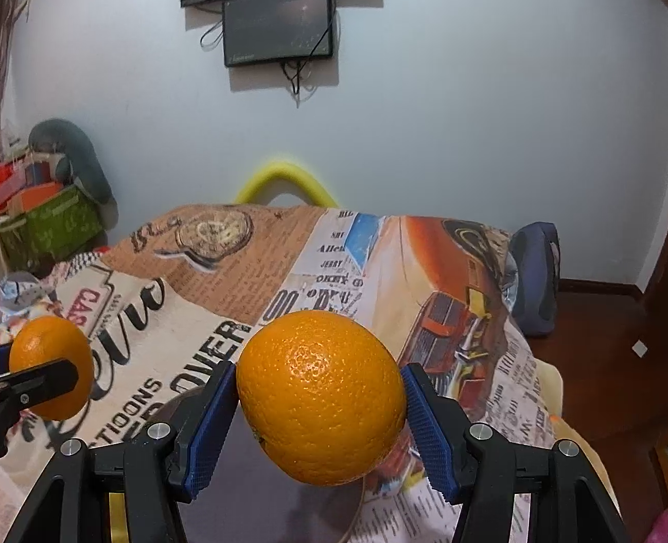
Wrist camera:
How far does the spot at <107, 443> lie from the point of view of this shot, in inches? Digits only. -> 8.4
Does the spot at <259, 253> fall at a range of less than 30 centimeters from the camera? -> no
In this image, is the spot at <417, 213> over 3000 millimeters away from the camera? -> no
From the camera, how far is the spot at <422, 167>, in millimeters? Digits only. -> 1175
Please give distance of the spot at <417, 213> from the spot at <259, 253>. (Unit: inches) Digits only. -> 37.2
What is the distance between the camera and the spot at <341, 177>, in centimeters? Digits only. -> 122.8
